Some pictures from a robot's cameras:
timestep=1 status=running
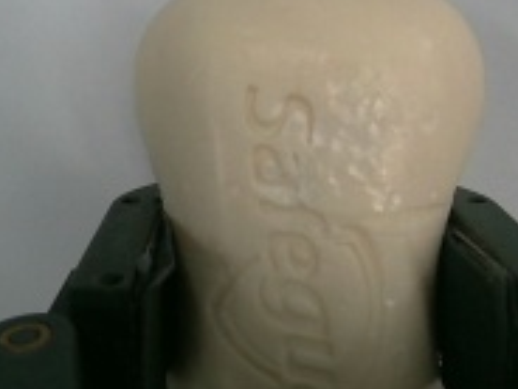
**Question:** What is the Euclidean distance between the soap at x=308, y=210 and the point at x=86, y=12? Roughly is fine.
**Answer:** In the real scene, the soap at x=308, y=210 and the point at x=86, y=12 are separated by 8 cm, point to point.

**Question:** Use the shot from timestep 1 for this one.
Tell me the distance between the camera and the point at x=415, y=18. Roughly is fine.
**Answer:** The image puts the point at x=415, y=18 at a depth of 7 cm.

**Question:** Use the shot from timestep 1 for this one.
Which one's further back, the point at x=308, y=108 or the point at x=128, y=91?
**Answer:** From the camera's viewpoint, the farther of the point at x=308, y=108 and the point at x=128, y=91 is the point at x=128, y=91.

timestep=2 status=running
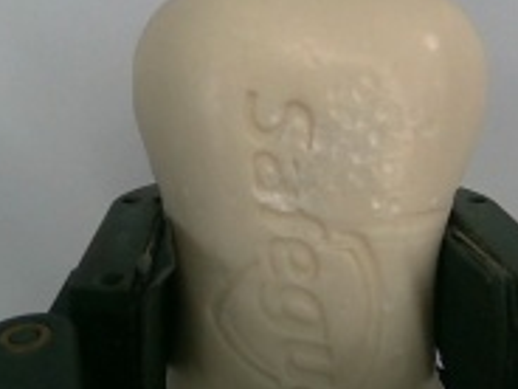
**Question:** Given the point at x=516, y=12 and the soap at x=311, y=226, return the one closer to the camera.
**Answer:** Between the soap at x=311, y=226 and the point at x=516, y=12, the nearer to the camera turns out to be the soap at x=311, y=226.

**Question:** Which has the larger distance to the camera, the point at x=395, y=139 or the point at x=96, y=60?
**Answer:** For the point at x=395, y=139 versus the point at x=96, y=60, the deeper object is the point at x=96, y=60.

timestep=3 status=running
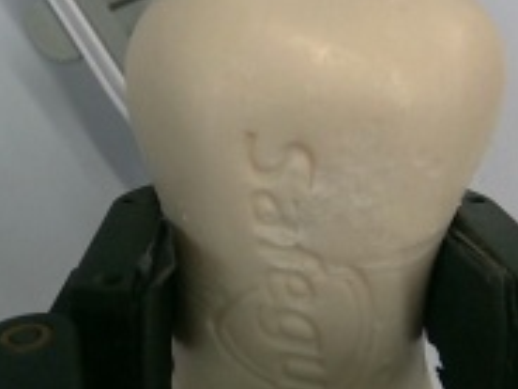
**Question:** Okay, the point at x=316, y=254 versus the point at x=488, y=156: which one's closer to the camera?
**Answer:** Out of the point at x=316, y=254 and the point at x=488, y=156, closest to the camera is the point at x=316, y=254.

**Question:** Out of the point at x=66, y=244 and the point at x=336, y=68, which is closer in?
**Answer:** In this photo, of the point at x=66, y=244 and the point at x=336, y=68, the one closer to the camera is the point at x=336, y=68.

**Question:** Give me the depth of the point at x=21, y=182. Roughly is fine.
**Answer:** The point at x=21, y=182 has a depth from the camera of 20 cm.

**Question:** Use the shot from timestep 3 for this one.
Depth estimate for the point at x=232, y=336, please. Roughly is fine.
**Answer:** The point at x=232, y=336 is at a depth of 8 cm.

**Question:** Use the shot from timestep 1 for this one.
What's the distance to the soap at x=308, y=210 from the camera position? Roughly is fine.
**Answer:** As far as I can tell, the soap at x=308, y=210 is 7 cm from the camera.

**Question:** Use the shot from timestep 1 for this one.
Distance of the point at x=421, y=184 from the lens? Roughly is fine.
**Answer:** As far as I can tell, the point at x=421, y=184 is 7 cm from the camera.

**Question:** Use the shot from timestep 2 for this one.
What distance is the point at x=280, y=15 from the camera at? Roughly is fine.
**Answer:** In camera coordinates, the point at x=280, y=15 has a depth of 7 cm.

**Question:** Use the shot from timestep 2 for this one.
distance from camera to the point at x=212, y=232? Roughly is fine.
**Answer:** Along the camera's viewing axis, the point at x=212, y=232 is 7 cm out.

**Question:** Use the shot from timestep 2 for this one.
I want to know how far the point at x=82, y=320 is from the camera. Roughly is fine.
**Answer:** The camera is separated from the point at x=82, y=320 by 7 cm.

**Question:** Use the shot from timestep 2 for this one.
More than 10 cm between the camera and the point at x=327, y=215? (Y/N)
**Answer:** N

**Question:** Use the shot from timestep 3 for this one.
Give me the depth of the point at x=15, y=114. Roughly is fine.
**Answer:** The depth of the point at x=15, y=114 is 20 cm.

